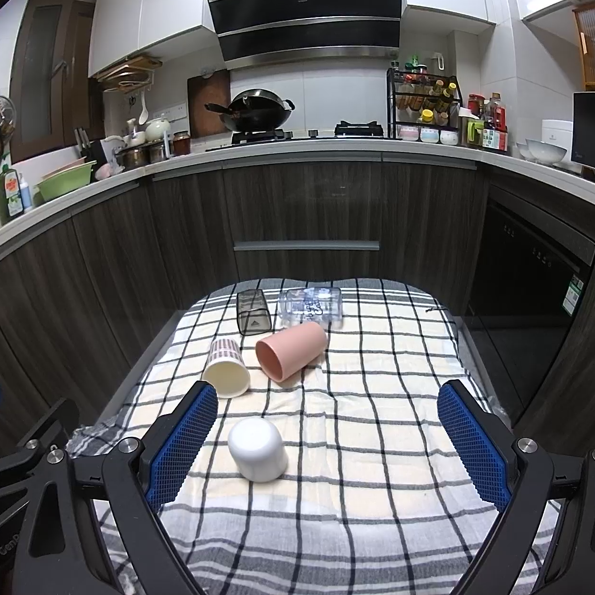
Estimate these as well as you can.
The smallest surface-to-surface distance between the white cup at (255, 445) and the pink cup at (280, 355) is 115 mm.
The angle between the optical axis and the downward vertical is 60 degrees.
